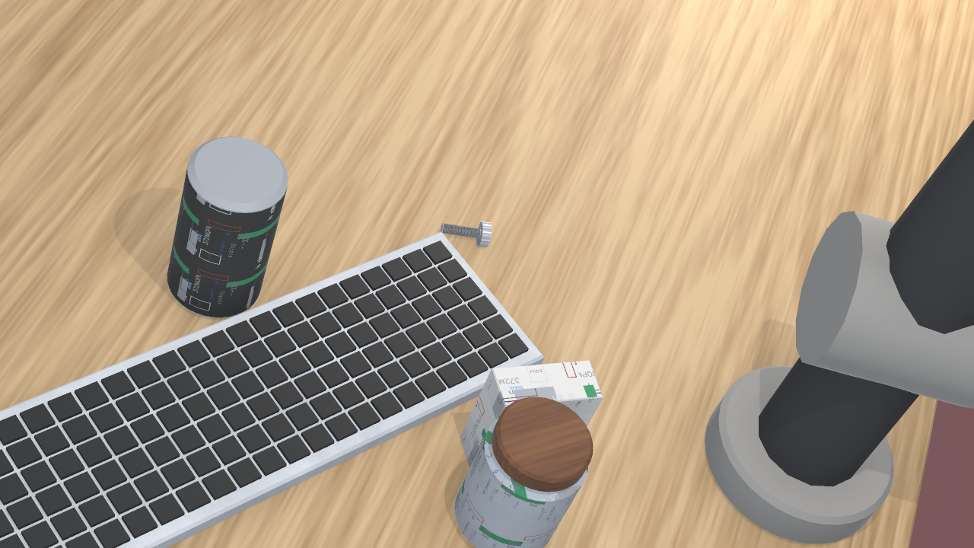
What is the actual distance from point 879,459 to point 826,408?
0.367 ft

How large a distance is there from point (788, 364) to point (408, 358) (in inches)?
12.25

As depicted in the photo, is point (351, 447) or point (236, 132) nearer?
point (351, 447)

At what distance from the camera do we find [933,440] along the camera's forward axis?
245.0 centimetres

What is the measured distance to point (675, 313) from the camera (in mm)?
1235

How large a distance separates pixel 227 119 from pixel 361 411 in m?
0.290

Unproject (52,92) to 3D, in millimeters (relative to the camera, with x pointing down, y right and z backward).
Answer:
(-137, -328, -1206)

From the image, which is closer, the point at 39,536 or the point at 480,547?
the point at 39,536

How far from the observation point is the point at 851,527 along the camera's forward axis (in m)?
1.120

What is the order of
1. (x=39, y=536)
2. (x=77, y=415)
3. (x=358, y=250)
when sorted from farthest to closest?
(x=358, y=250)
(x=77, y=415)
(x=39, y=536)

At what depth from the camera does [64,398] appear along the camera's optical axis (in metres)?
1.022

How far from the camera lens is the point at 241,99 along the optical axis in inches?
49.38

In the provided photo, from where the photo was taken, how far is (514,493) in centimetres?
99.2

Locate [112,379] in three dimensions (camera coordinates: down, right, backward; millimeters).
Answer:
(69, -244, -1041)

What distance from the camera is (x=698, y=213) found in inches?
51.65

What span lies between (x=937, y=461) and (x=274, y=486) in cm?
162.8

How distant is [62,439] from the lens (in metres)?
1.003
